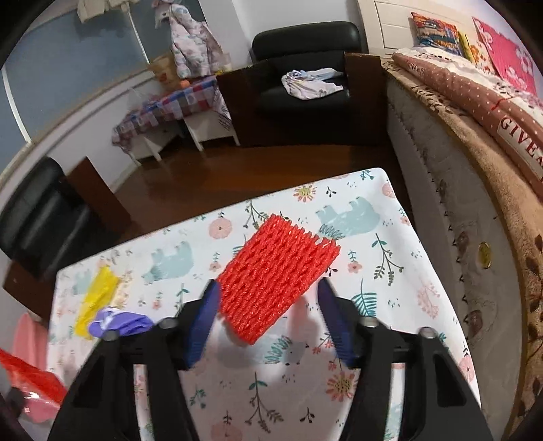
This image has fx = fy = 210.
### What's the 3D distance the point at (279,201) to the point at (304,170) in centimetres? Return JSON.
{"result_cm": 89.9}

### Determine the distance from the point at (151,75) to the point at (385,263). In centimetres, please. Return JSON.
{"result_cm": 278.7}

### What distance is the point at (279,201) from the camera at in centimetres? Return JSON.
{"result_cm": 19.8}

### What distance is there between the point at (436,155) and the point at (362,288) in centimetres? Return JSON.
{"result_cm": 48.3}

### How far away from the viewer does the point at (362,288) sit in centimetres? Return JSON.
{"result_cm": 13.7}

